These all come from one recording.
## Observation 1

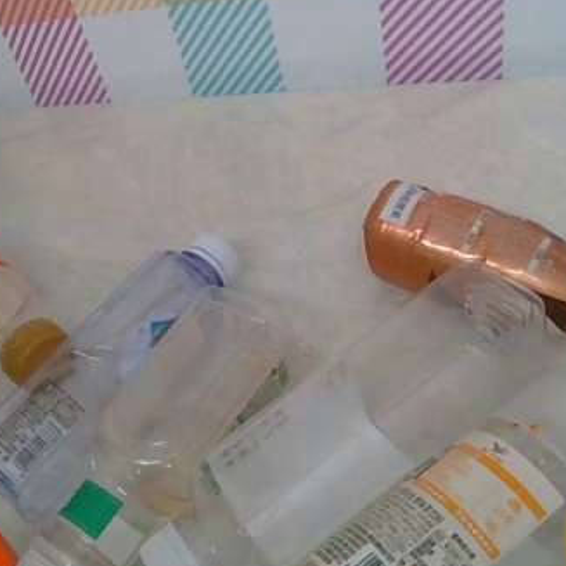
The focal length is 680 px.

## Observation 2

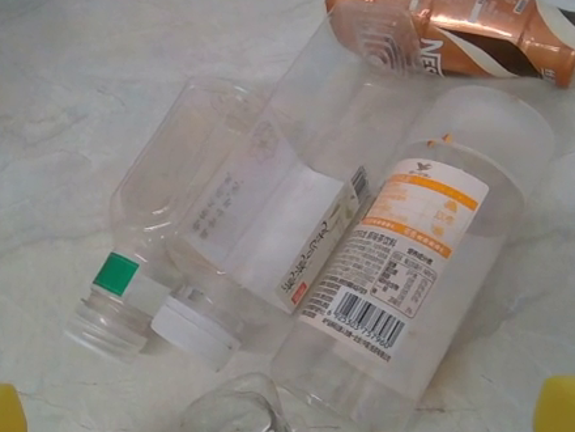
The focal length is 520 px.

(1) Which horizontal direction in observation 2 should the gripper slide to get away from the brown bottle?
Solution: Left
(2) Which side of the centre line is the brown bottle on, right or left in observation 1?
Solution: Right
